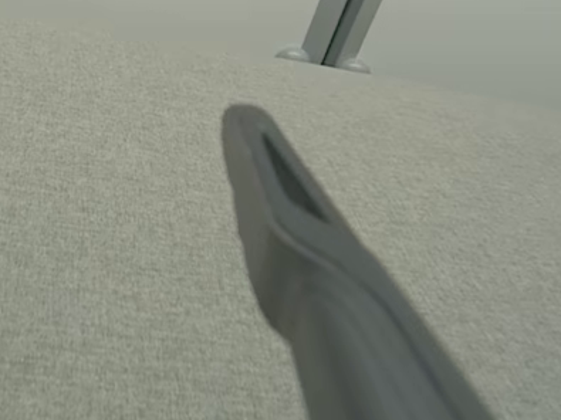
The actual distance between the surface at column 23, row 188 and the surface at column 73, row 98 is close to 8.4 centimetres.
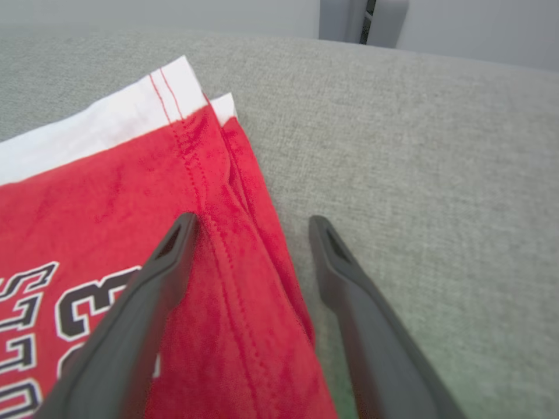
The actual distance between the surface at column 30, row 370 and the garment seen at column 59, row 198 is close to 6.3 centimetres.
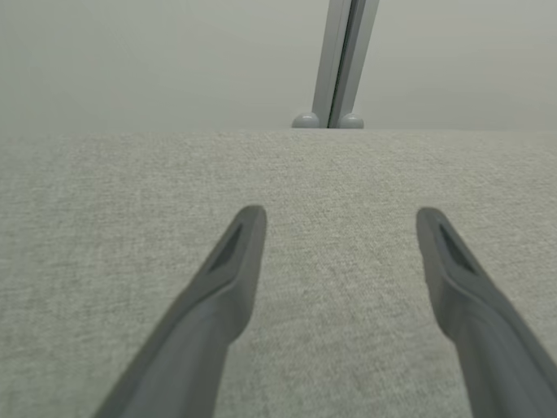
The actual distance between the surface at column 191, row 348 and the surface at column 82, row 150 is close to 18.9 centimetres.
